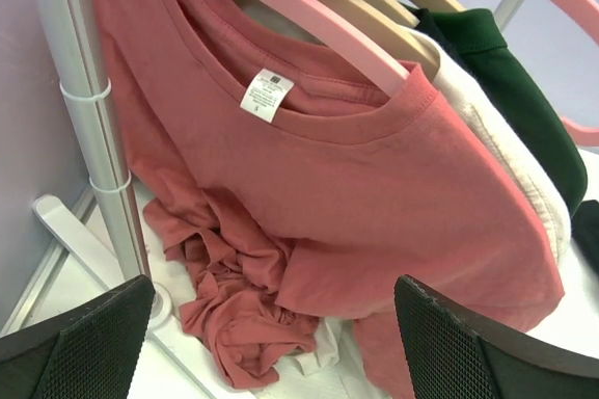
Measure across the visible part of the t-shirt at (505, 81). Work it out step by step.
True span ≈ 14.2 cm
Opposite edges: (447, 12), (587, 180)
Span in pixels = √((587 - 447)² + (180 - 12)²) = 219 px
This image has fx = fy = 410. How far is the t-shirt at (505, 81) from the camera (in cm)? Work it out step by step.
Distance from the camera = focal length × true span / span in pixels = 410 × 14.2 / 219 = 26.6 cm
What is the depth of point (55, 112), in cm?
44.8
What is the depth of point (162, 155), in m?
0.455
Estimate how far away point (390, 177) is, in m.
0.252
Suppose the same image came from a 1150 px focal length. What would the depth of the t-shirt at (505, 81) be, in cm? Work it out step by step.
Distance from the camera = focal length × true span / span in pixels = 1150 × 14.2 / 219 = 74.6 cm
